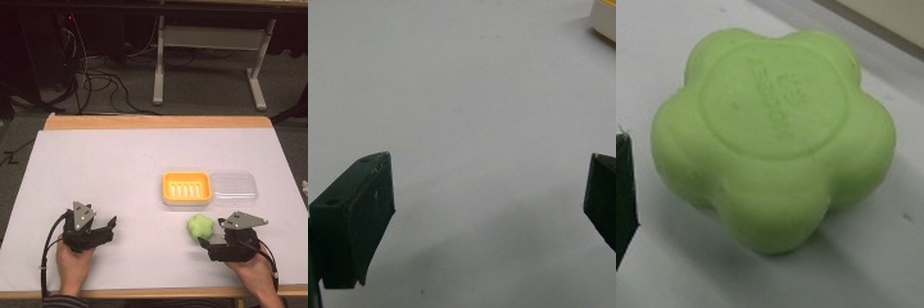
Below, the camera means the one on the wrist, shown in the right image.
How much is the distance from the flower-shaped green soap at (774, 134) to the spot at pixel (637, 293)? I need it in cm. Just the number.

5.9

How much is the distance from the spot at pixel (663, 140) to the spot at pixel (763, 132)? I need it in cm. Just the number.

2.6

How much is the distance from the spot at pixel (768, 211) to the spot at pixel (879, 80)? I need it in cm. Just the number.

8.2

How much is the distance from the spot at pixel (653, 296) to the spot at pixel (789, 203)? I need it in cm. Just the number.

5.0

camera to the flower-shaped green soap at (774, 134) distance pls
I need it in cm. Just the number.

10.6

